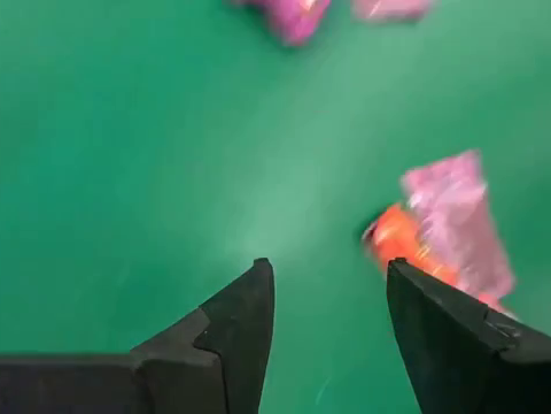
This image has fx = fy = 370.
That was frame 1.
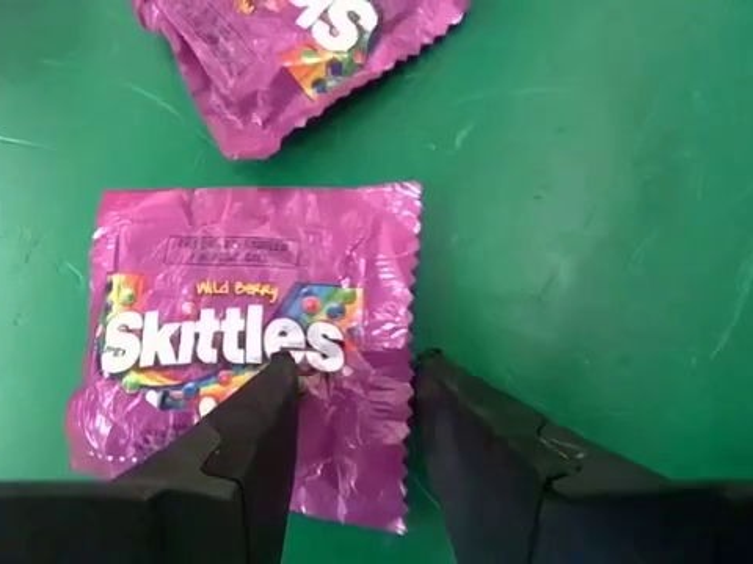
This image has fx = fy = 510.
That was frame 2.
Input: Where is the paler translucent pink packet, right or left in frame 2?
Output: Left.
